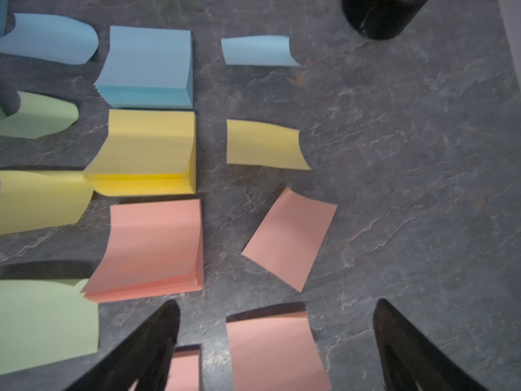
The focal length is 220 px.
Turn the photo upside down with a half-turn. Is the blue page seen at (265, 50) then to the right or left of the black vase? right
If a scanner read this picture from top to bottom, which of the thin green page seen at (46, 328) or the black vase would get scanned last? the thin green page
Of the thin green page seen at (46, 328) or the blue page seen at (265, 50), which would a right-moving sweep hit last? the blue page
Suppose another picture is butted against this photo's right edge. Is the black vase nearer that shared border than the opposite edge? yes
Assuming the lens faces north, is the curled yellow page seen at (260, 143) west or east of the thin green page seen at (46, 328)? east
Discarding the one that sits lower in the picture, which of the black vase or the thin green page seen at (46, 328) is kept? the black vase
